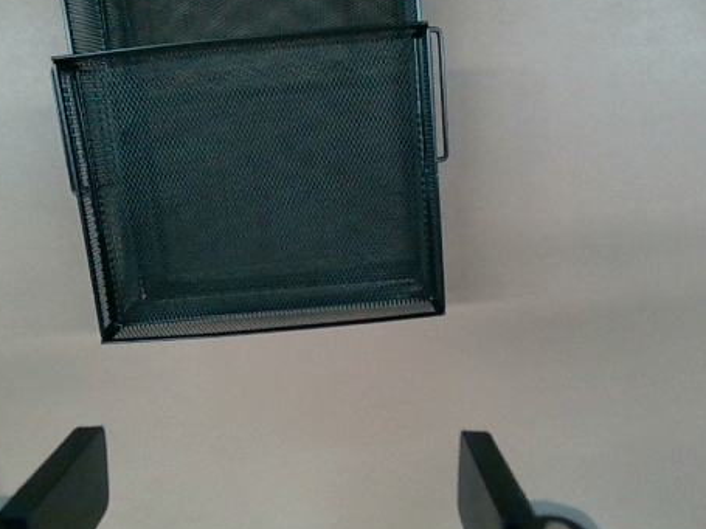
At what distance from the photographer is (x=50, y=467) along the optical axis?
12.8 cm

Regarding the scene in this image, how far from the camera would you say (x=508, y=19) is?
525mm

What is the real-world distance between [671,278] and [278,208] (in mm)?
381

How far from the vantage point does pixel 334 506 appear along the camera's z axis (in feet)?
2.079

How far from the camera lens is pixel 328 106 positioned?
0.503 metres

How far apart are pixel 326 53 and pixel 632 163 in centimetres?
32.0

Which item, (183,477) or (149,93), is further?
(183,477)

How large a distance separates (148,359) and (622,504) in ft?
1.666

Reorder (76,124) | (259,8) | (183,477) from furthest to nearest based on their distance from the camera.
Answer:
(183,477)
(259,8)
(76,124)

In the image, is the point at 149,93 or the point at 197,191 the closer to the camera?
the point at 149,93

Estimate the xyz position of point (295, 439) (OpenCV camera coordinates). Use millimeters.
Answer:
(-58, 176, 614)

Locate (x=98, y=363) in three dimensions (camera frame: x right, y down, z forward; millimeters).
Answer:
(-251, 98, 587)

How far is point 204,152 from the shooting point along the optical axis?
1.709 feet

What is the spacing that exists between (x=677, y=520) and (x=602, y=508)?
0.263 ft

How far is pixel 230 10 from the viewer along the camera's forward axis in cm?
51.2

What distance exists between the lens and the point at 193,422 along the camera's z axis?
606mm

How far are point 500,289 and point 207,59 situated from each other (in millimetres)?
340

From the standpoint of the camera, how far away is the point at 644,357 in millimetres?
606

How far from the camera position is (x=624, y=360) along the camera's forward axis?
606mm

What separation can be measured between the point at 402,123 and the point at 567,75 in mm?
189

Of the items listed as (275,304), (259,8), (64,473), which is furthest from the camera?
(259,8)

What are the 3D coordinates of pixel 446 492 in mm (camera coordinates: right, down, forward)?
(95, 233, 634)

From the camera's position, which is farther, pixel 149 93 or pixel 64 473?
pixel 149 93
